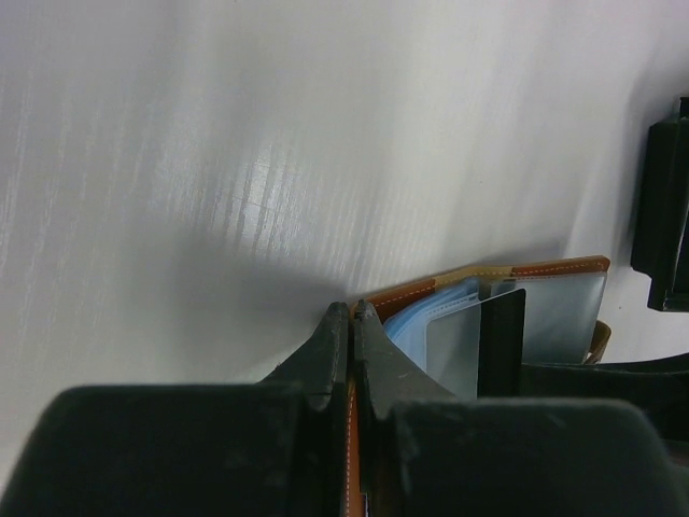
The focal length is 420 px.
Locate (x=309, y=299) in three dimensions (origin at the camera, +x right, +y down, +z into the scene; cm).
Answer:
(-1.4, 1.4, 14.2)

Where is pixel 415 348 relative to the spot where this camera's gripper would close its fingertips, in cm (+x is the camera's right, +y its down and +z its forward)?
(2.4, 1.5, 1.0)

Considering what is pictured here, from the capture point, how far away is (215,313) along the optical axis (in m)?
0.12

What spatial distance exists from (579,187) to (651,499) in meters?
0.23

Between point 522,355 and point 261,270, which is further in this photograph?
point 522,355

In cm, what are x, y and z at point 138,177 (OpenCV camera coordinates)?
(-5.2, -2.0, 10.2)

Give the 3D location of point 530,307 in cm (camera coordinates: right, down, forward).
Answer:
(8.2, 2.2, 19.1)

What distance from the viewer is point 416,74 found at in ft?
0.46

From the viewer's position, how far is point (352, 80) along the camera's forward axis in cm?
12.8

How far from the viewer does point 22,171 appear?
89 millimetres

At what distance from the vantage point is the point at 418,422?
3.2 cm

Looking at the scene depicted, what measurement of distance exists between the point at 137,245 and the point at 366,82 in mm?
82

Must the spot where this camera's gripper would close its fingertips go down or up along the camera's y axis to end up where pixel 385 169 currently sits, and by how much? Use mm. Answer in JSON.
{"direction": "up", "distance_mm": 50}

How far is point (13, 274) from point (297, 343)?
0.266ft

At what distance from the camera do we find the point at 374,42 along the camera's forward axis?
0.422ft

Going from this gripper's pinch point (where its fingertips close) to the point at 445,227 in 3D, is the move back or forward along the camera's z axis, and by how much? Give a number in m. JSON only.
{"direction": "forward", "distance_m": 0.022}

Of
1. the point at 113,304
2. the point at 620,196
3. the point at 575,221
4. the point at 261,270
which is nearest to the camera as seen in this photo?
the point at 113,304

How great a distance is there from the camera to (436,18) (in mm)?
140

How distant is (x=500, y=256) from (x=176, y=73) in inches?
6.18

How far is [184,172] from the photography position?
10.8cm

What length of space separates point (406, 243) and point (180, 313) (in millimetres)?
84

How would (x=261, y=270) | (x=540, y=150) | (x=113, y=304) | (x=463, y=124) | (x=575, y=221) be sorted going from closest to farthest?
(x=113, y=304) → (x=261, y=270) → (x=463, y=124) → (x=540, y=150) → (x=575, y=221)

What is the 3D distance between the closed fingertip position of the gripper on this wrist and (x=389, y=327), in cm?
1.6

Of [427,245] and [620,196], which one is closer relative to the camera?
[427,245]

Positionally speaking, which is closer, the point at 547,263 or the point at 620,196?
the point at 547,263

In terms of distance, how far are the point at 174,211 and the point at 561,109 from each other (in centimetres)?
17.7

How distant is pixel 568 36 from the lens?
183 mm
